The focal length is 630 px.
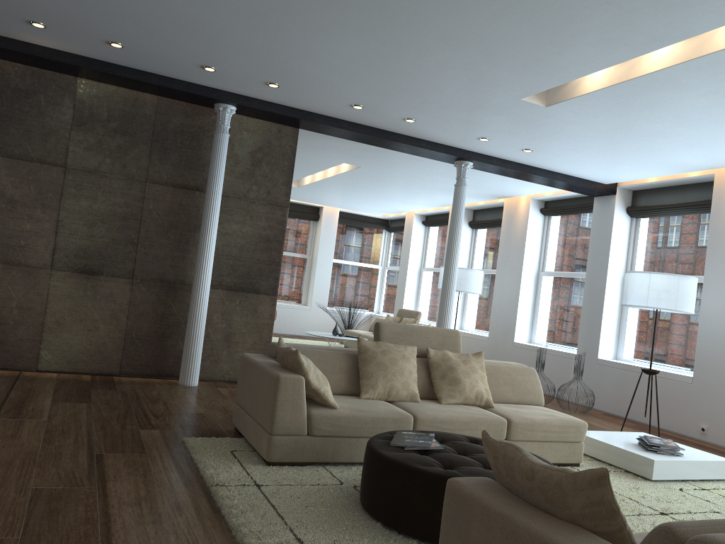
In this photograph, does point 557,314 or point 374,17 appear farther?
point 557,314

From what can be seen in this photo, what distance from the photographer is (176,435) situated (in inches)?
174

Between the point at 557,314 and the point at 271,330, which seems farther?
the point at 557,314

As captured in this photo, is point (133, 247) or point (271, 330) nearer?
point (133, 247)

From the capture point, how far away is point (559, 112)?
5.70m

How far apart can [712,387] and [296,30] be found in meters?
5.73

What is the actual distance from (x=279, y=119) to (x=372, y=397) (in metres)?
3.51

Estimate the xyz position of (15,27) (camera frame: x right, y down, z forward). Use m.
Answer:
(-2.91, -2.05, 5.27)

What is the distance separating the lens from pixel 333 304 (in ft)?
49.0

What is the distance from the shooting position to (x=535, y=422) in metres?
4.70

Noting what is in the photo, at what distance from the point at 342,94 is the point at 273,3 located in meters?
1.82

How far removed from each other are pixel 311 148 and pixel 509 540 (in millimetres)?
7219

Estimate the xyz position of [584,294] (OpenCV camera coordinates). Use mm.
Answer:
(3102, 312, 8775)

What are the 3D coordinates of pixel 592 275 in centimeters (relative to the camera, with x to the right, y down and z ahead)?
(318, 5, 869)

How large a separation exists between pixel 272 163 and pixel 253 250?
99 centimetres

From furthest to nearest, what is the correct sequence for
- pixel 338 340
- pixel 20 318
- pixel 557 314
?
pixel 338 340 > pixel 557 314 > pixel 20 318

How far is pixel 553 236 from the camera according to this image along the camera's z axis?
33.0 ft

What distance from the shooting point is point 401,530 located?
302 centimetres

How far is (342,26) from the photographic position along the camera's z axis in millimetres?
4422

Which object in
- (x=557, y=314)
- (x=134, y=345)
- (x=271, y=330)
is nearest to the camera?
(x=134, y=345)

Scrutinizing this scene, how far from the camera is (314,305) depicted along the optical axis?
1440cm

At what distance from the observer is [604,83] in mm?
4962

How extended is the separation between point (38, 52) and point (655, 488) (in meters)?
6.24
